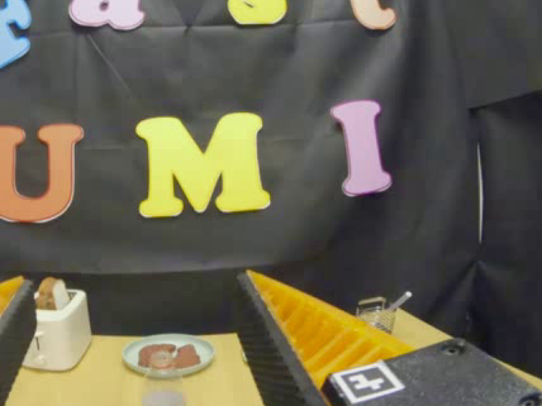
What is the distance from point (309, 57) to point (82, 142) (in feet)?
2.270

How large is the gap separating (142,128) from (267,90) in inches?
14.33

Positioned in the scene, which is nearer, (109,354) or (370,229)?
(109,354)

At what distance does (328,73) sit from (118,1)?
658 millimetres

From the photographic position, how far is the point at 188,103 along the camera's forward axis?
3.377 feet

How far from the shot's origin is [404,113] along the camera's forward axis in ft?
3.860

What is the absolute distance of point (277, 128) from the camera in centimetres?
108.7

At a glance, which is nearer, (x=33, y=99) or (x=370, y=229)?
(x=33, y=99)

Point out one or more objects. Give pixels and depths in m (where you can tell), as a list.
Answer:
- plate (169, 357)
- small clear glass (378, 311)
- white toaster (57, 334): 0.716 m

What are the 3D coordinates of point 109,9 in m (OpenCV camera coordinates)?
(-0.434, -0.624, 0.958)

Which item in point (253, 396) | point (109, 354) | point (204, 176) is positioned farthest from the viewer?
point (204, 176)

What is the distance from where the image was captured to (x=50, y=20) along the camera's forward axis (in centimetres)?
91.2

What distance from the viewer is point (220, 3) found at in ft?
3.422

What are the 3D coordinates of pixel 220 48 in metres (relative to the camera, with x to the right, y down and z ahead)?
(-0.124, -0.485, 1.047)

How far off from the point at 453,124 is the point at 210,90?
2.576 ft

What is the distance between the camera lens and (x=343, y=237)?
113.4 centimetres

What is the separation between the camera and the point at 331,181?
1.114m

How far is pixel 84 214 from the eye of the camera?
0.962m
